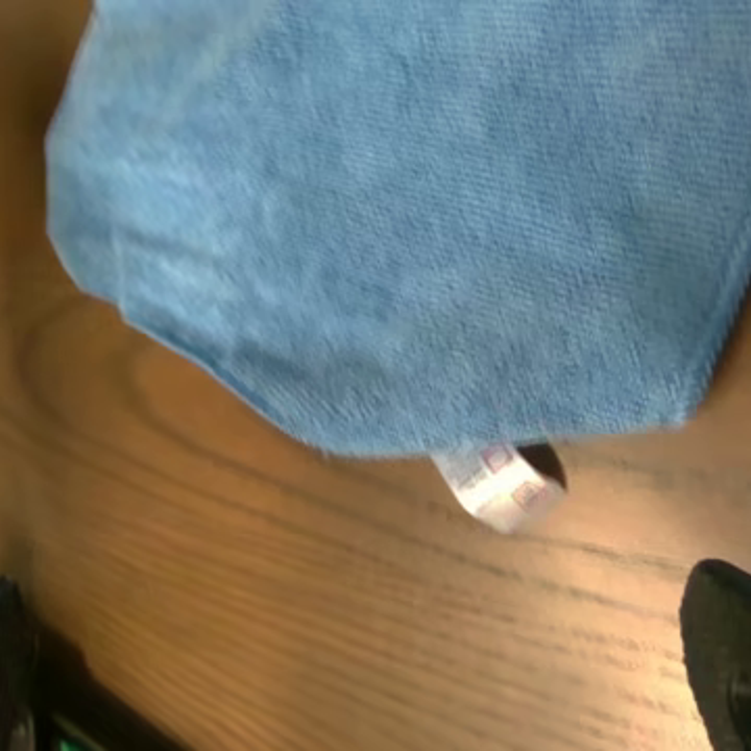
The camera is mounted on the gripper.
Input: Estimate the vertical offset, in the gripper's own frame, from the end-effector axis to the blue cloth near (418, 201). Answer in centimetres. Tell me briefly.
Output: 3.6 centimeters up in the tool frame.
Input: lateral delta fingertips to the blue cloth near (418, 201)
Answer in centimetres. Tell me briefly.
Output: 2.1 centimeters right, more or less.
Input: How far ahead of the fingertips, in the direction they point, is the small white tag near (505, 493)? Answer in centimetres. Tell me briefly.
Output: About 6.7 centimeters.
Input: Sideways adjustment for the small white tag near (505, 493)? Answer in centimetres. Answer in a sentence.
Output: It comes to 4.0 centimeters right.
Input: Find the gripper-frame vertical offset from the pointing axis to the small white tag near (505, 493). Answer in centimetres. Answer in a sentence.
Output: You'd move 2.5 centimeters down.
